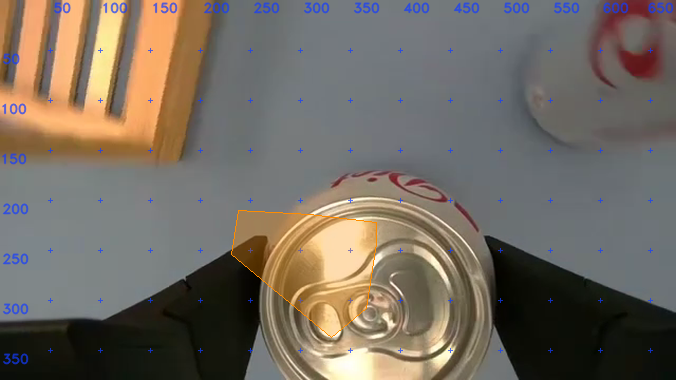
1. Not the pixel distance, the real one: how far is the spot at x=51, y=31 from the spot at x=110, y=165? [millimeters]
88 millimeters
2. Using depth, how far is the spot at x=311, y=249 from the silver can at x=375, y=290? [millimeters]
19 millimeters
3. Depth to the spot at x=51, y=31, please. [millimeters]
209 millimeters
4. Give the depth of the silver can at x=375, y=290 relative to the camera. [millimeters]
84 millimeters
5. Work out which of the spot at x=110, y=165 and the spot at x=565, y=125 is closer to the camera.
the spot at x=565, y=125
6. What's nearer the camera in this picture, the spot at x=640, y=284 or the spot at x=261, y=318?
the spot at x=261, y=318
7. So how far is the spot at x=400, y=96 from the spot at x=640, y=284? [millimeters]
159 millimeters
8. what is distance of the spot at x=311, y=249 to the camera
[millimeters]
87 millimeters
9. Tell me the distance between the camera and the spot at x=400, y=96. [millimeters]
180 millimeters
